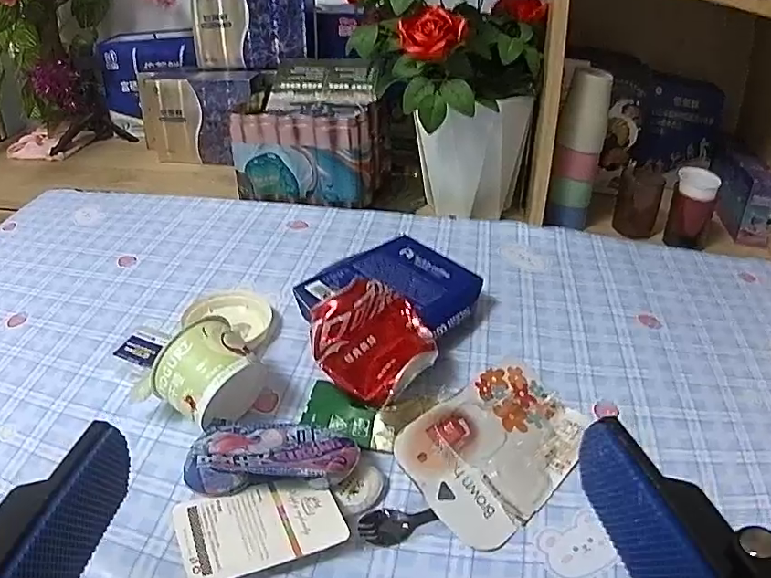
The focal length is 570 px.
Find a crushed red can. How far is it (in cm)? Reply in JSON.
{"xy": [373, 341], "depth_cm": 47.0}
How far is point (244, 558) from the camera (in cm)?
32.4
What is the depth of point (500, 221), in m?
0.737
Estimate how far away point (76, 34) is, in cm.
111.0
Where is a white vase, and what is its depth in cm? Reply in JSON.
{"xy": [469, 161], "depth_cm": 73.2}
